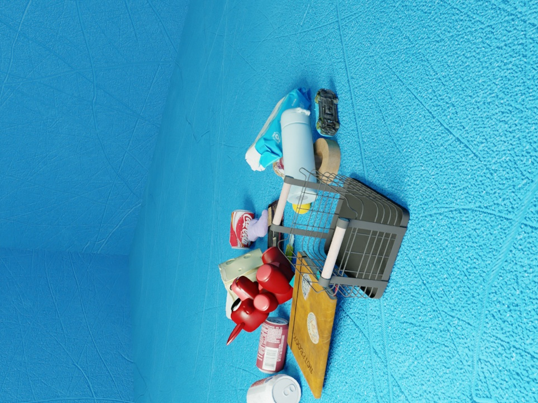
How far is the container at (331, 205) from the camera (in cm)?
88.5
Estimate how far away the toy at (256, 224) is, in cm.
135.4
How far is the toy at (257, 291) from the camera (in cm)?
113.3
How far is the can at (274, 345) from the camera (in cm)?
115.1
